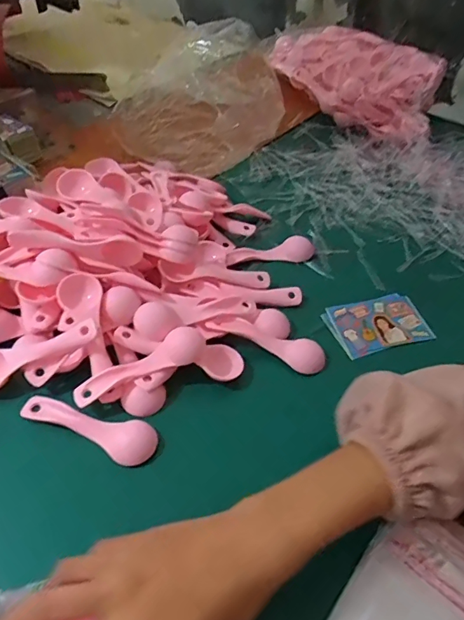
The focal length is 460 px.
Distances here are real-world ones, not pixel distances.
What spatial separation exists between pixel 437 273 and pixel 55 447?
42.4cm

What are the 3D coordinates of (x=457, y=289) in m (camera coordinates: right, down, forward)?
(0.241, -0.021, 0.493)

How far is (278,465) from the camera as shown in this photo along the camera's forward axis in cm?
41.2

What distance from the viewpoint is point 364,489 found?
0.867 ft

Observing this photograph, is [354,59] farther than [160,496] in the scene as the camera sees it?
Yes

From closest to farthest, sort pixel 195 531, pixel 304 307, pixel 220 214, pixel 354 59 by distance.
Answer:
pixel 195 531, pixel 304 307, pixel 220 214, pixel 354 59

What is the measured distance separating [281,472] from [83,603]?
0.211m

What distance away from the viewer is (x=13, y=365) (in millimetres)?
381

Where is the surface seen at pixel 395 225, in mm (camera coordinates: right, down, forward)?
(204, -106, 575)

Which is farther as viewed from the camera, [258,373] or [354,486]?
[258,373]

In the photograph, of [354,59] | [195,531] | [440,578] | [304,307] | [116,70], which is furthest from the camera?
[116,70]

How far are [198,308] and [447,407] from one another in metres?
0.224

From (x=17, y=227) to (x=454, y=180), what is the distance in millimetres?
540

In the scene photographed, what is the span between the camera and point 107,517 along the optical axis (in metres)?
0.393

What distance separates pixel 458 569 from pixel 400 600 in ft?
0.151

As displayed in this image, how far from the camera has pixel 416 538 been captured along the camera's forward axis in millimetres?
311

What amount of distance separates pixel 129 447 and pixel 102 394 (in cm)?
5.3

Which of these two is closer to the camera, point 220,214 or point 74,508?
point 74,508

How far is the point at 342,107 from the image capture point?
718 mm

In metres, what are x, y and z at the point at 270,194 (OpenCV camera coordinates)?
(0.051, -0.152, 0.606)

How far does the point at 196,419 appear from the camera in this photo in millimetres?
410

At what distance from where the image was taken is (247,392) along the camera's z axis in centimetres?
41.4

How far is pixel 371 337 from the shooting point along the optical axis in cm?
44.3
